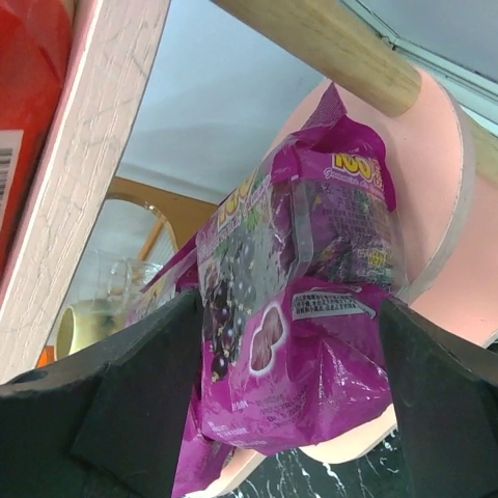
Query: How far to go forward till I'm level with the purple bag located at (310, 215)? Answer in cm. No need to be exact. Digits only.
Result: 5
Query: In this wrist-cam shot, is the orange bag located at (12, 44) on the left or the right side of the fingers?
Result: left
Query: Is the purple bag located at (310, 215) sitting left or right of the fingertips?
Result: right
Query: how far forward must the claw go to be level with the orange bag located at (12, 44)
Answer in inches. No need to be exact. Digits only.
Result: 1
